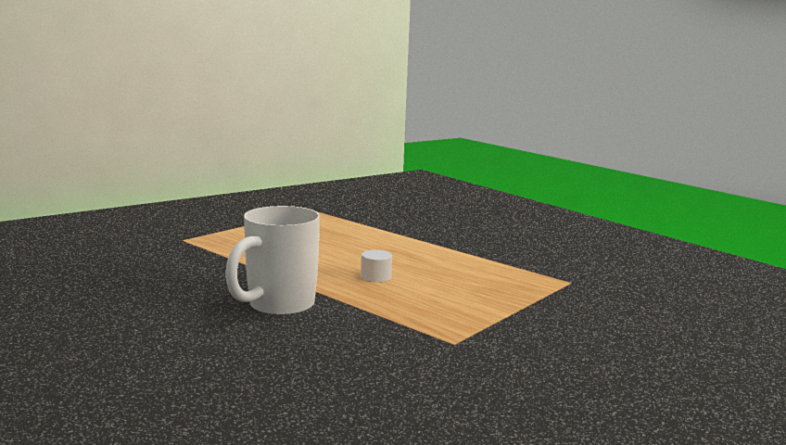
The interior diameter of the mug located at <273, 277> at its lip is 6.9 cm.
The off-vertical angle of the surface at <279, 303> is 6°.
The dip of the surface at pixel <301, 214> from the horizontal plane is 90°.
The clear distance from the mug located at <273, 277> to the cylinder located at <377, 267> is 7.0 cm.
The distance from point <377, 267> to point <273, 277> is 13.8 cm.
